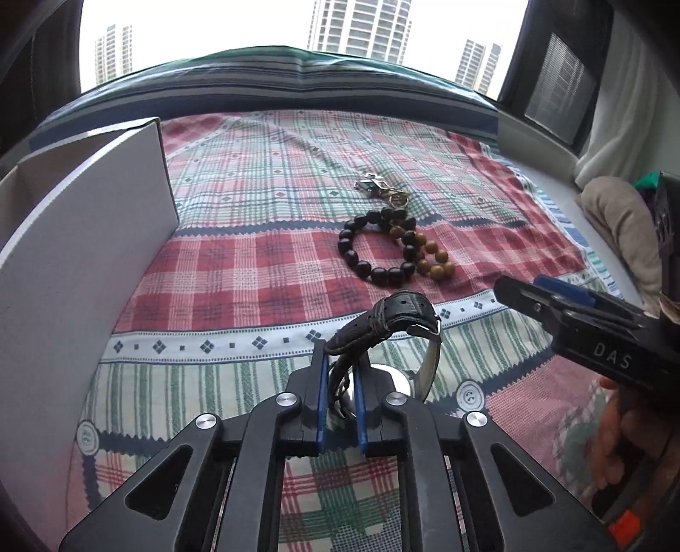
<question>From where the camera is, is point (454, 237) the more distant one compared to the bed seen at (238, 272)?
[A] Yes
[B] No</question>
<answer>A</answer>
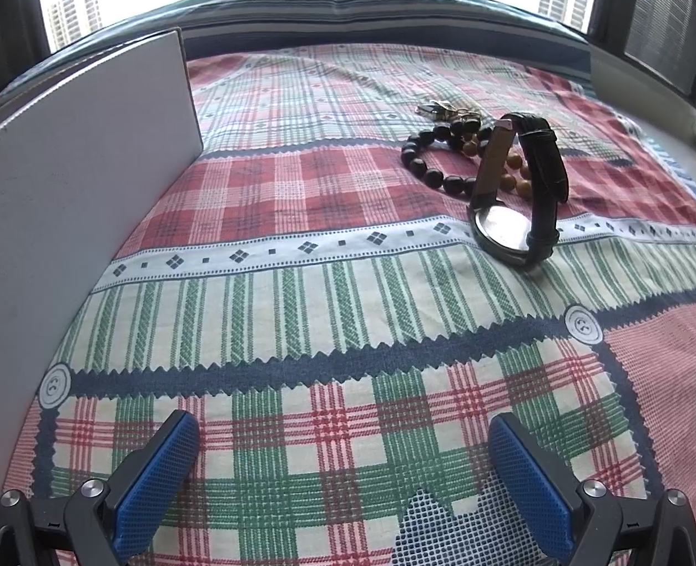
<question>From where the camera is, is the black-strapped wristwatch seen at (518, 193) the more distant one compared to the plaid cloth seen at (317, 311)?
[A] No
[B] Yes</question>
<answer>B</answer>
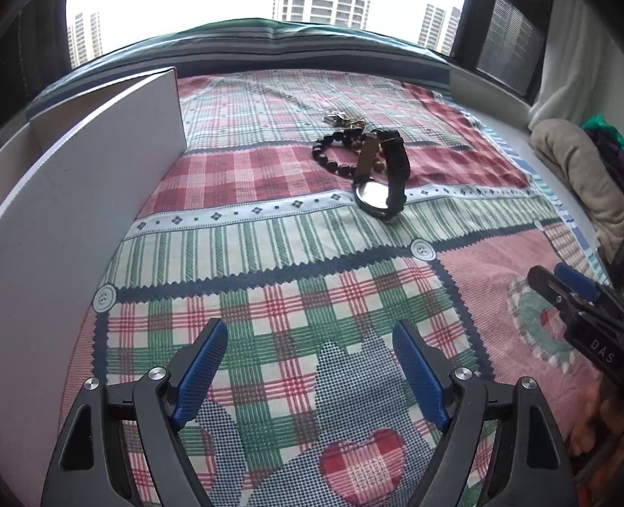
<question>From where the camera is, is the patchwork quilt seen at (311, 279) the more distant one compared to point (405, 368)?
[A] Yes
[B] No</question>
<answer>A</answer>
